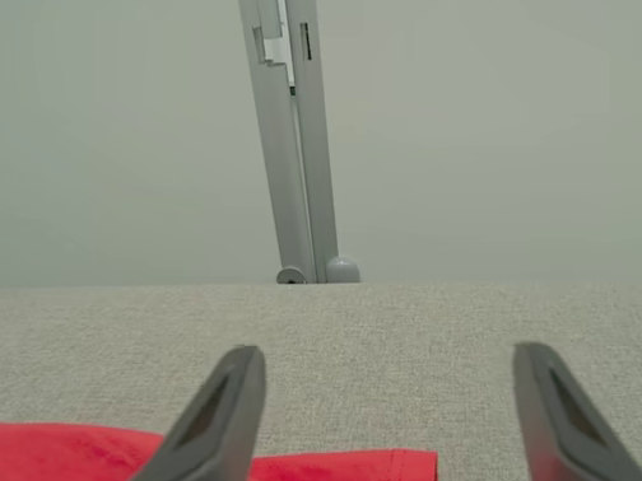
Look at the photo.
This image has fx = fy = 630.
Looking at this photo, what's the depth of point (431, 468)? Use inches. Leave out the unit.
8.9
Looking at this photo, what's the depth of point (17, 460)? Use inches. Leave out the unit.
10.2
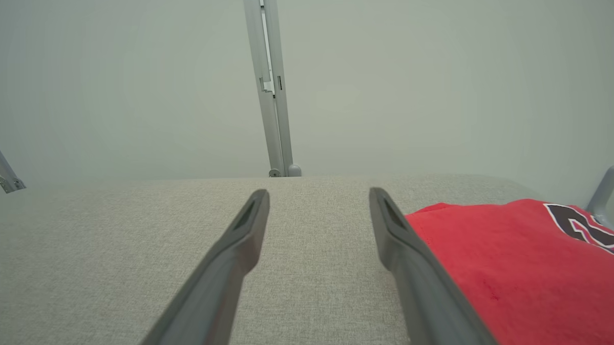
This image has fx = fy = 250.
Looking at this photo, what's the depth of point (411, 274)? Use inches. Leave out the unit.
2.8
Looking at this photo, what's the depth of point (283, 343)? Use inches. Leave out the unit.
7.9
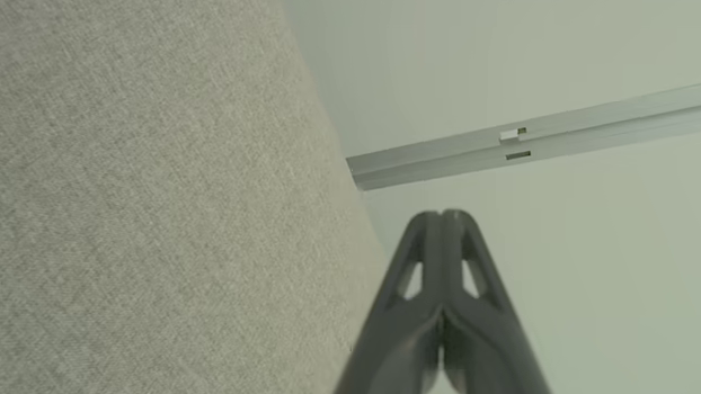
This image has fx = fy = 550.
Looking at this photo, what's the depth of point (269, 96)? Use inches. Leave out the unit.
13.3
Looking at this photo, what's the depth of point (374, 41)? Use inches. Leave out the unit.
27.4
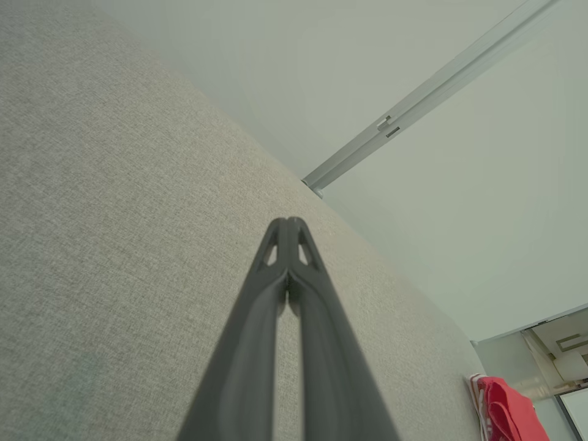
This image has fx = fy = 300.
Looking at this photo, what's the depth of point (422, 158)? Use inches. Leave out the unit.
30.0
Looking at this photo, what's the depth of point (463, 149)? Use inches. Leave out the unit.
29.1
